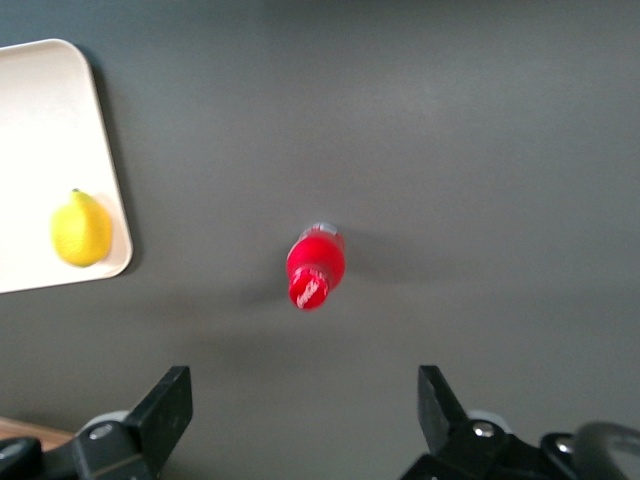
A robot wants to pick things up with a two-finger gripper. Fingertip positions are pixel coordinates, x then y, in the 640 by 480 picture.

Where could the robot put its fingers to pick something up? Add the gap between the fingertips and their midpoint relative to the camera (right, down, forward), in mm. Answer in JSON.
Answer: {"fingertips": [[277, 260], [346, 279]], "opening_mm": 53, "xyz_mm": [-9, 22, 291]}

